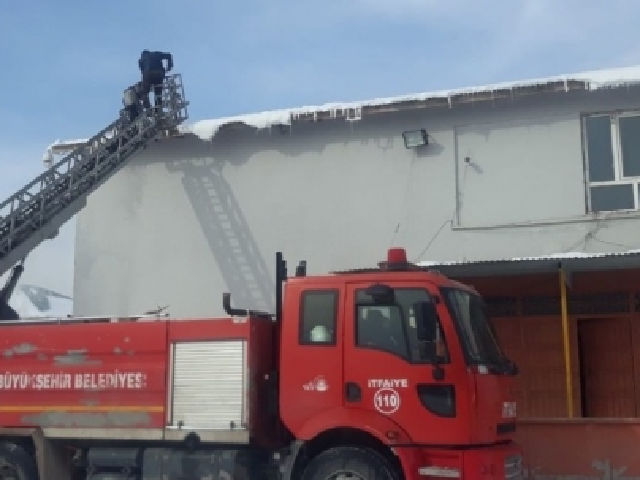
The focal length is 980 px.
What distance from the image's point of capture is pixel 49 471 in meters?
10.5

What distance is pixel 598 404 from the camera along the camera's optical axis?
1618 centimetres

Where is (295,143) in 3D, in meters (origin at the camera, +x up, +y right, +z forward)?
(1.71, -0.44, 17.36)

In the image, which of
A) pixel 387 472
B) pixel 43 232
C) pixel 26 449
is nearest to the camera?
pixel 387 472

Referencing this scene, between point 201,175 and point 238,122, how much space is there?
126cm

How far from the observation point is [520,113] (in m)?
16.2

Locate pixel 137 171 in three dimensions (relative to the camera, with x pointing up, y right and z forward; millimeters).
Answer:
(1286, -3464, 18315)

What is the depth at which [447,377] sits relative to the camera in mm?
9190

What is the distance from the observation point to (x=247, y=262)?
17417 millimetres

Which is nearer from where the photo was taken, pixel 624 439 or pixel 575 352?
pixel 624 439

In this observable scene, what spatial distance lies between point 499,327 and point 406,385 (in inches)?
301

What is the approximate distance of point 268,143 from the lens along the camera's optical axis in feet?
57.5

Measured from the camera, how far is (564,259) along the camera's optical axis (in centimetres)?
1365

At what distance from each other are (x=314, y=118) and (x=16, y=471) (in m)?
8.41

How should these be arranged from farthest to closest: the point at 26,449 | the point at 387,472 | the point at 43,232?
the point at 43,232 → the point at 26,449 → the point at 387,472

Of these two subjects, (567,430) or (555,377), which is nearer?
(567,430)

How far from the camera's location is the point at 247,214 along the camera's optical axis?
1753 cm

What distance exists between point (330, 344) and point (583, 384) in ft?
25.9

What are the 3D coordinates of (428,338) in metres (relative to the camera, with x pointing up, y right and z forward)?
(-0.90, 0.98, 9.22)

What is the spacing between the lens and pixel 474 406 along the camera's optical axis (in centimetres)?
924

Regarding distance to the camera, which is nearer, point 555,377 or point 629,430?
point 629,430

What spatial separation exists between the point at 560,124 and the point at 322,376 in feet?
26.4

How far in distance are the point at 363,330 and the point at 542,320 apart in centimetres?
750
